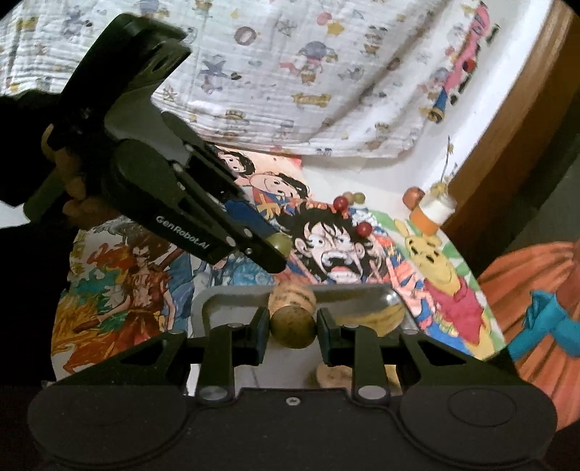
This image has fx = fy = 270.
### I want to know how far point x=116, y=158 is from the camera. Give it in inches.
3.4 in

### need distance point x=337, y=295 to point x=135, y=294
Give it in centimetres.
24.3 cm

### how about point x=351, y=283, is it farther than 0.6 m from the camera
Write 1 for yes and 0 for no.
0

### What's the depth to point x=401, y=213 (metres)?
0.632 m

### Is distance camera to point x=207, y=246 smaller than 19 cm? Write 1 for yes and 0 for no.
1

